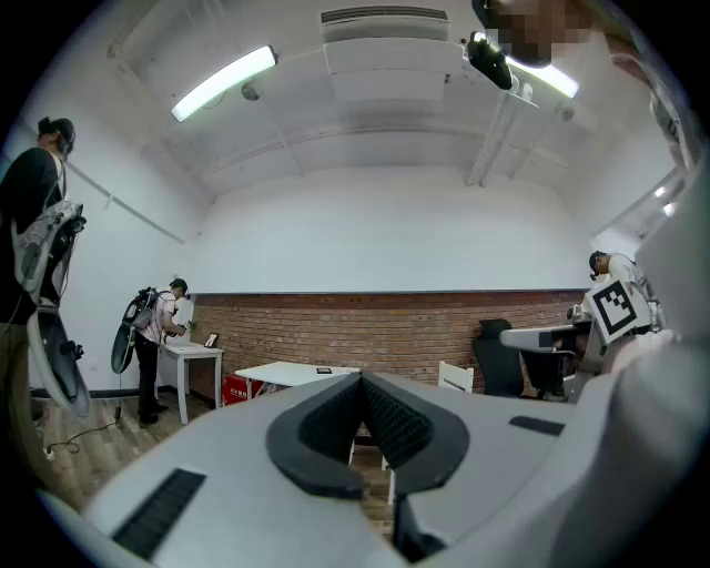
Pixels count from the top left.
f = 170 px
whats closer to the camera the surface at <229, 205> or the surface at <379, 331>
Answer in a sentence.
The nearer one is the surface at <379, 331>.
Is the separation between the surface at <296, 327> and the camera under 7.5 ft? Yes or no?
yes
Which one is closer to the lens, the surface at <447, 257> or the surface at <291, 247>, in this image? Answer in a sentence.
Pretty sure it's the surface at <447, 257>.
